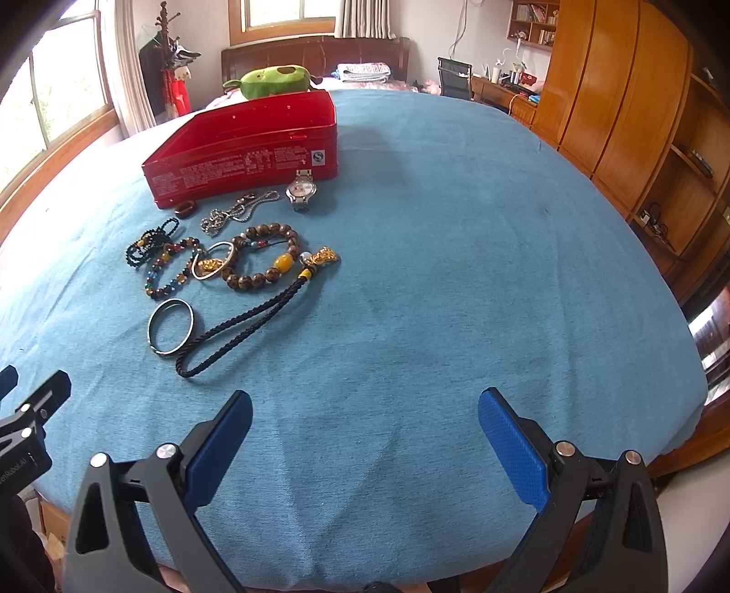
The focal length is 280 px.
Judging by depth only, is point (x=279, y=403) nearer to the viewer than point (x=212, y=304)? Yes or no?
Yes.

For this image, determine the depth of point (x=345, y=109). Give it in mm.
492 mm.

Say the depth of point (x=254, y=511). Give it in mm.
126 mm.

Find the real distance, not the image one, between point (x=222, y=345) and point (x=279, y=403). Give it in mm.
64 mm.

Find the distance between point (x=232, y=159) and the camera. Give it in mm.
259 mm.

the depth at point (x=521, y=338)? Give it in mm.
204 mm.

